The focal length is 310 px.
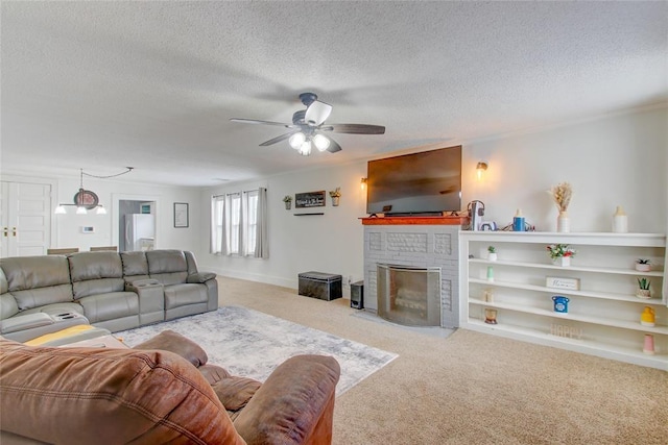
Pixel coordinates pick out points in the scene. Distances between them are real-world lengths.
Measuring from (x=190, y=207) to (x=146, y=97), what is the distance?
21.1 feet

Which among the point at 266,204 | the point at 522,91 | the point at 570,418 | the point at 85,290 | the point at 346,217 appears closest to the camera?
the point at 570,418

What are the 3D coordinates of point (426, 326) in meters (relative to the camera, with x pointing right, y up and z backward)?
(1.17, -1.32, -3.91)

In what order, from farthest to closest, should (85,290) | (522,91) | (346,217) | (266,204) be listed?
(266,204) > (346,217) > (85,290) > (522,91)

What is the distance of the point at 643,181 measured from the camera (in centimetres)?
298

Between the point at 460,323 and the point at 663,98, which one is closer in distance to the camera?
the point at 663,98

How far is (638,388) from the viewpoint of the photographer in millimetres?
2447

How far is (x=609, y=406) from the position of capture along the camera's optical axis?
2213 mm

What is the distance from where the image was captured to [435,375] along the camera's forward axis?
2.67m

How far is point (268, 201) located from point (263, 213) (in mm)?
281

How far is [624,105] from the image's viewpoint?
2895 mm

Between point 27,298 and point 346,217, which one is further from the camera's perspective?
point 346,217

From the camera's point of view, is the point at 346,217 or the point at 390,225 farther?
the point at 346,217

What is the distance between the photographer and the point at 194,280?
15.4 ft

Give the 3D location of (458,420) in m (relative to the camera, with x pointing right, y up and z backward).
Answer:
(0.84, -1.33, -2.08)

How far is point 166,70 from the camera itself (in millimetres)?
2215

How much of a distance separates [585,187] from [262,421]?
12.5 ft

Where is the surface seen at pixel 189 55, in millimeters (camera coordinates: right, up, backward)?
(-945, 1092, -2027)

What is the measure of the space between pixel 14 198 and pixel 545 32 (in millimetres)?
8533

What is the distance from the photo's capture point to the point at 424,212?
417 centimetres

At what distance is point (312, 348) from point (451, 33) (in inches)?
116

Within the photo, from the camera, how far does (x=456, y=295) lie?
12.6 feet

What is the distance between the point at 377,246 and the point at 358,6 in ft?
11.0
